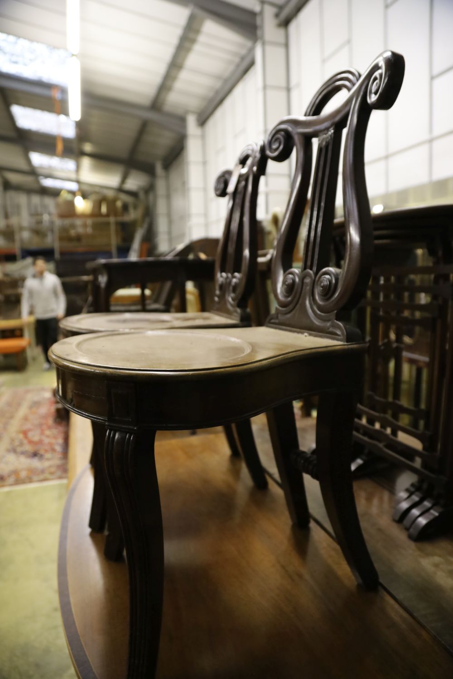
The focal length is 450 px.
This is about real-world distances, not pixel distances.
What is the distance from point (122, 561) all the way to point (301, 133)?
43.8 inches

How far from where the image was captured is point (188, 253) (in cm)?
360

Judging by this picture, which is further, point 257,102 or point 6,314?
point 6,314

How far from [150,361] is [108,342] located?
0.78ft

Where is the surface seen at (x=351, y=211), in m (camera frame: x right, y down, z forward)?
(0.24, -0.25, 0.88)

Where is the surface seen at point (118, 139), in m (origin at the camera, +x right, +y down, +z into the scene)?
(-2.35, -4.36, 9.79)

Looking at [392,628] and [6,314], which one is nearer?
[392,628]

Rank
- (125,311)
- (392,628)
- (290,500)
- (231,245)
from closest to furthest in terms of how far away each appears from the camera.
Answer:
(392,628), (290,500), (231,245), (125,311)

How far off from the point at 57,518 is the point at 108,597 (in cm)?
133

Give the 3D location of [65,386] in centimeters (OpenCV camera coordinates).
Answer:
(-27, 8, 77)

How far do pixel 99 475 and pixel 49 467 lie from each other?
179cm

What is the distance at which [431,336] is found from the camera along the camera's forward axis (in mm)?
1187

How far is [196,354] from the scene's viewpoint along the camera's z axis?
30.5 inches

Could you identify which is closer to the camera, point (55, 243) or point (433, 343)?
point (433, 343)

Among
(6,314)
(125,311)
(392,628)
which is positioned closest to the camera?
(392,628)

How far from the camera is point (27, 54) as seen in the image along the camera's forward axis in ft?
22.2

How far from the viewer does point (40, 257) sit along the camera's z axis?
5.76 metres

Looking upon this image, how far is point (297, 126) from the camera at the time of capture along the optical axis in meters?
1.08

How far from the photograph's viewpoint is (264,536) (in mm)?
1145

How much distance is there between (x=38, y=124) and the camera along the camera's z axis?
985cm

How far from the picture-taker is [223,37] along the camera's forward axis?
17.5 feet

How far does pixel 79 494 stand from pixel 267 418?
74cm

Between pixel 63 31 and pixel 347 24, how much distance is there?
14.0ft
